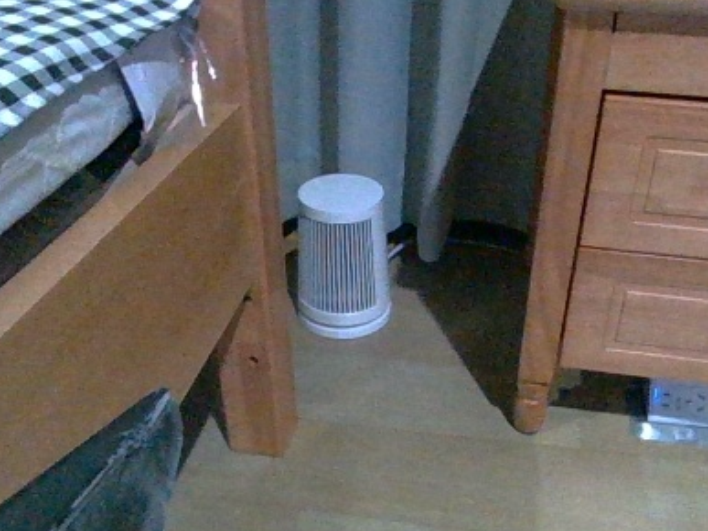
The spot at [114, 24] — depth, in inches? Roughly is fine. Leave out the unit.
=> 17
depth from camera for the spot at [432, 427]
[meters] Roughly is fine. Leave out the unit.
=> 0.84
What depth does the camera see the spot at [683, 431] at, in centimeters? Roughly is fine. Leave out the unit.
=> 81
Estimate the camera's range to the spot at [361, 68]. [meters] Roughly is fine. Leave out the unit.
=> 0.90
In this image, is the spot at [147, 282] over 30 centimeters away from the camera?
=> Yes
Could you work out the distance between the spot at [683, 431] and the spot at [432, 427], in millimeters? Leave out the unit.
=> 288
